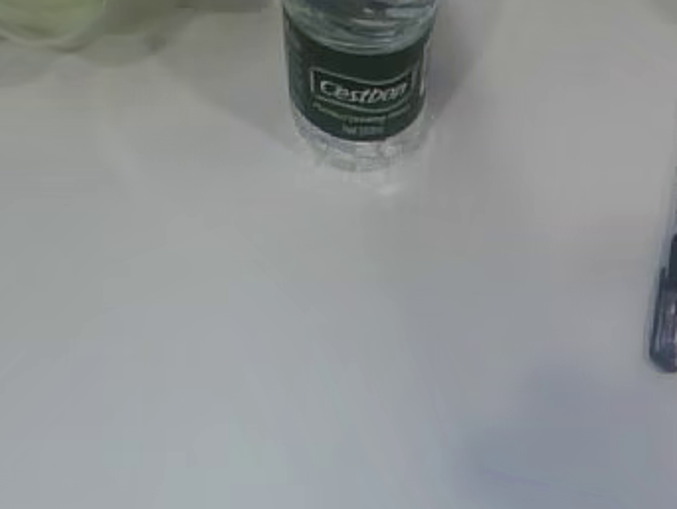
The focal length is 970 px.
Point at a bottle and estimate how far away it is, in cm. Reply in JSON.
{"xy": [357, 14], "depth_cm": 35.4}
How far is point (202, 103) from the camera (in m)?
0.441
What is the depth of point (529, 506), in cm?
39.0
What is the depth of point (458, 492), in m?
0.388
